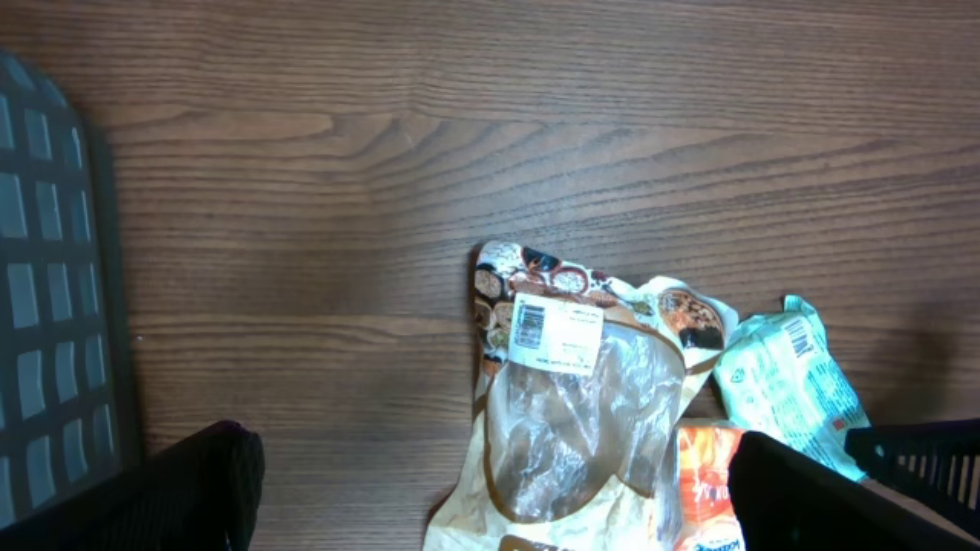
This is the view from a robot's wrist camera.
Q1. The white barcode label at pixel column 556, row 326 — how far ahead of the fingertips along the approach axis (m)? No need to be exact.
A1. 0.16 m more.

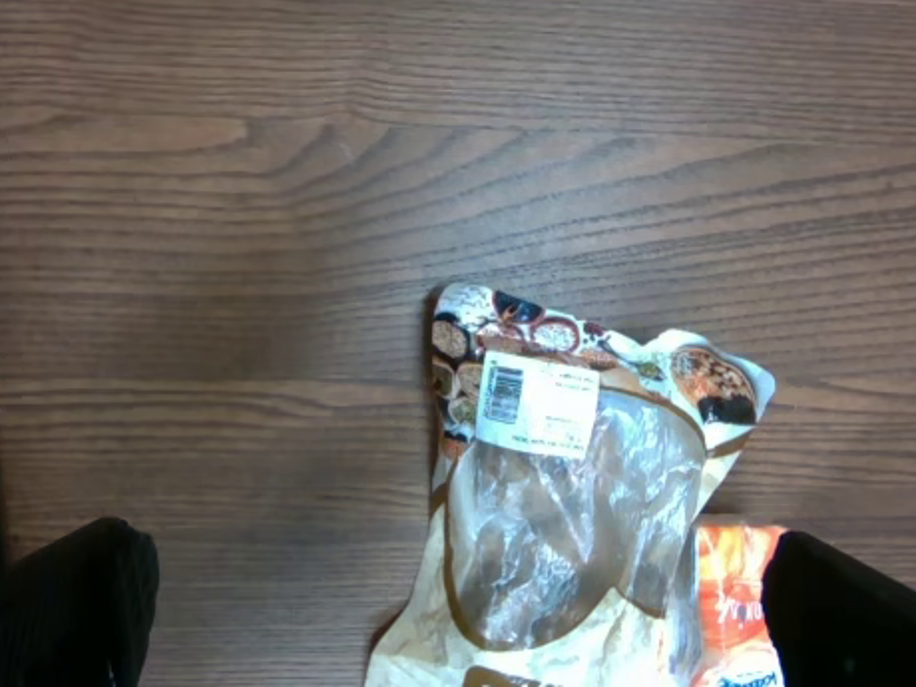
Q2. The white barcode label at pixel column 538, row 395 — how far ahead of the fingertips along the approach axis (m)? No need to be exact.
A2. 0.16 m more.

